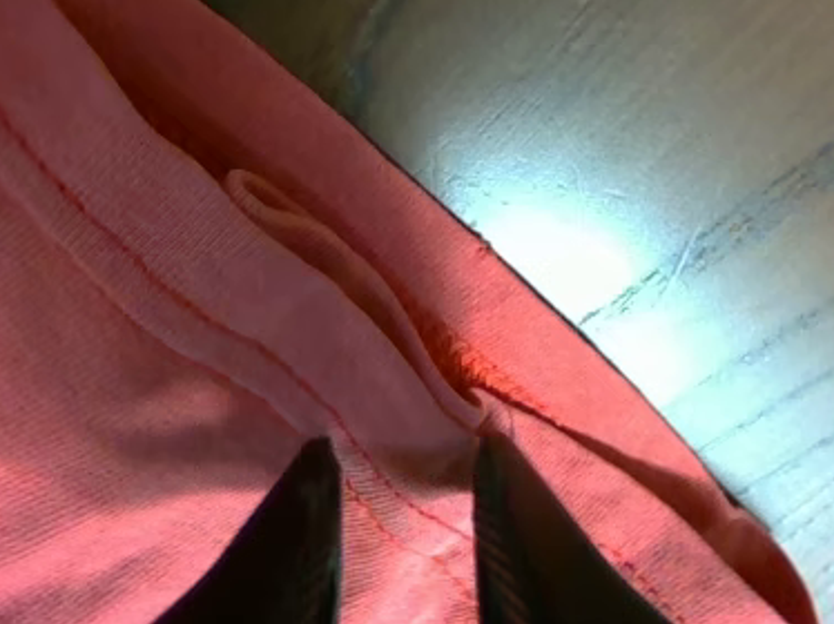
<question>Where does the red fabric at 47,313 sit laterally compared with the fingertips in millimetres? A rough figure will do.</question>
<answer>left by 44</answer>
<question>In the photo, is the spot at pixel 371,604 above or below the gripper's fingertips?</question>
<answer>below</answer>
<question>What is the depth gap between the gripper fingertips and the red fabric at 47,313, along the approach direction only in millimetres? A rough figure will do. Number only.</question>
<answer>5</answer>
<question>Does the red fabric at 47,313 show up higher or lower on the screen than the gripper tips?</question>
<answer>higher</answer>
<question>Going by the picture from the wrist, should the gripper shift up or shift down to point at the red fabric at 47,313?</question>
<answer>up</answer>
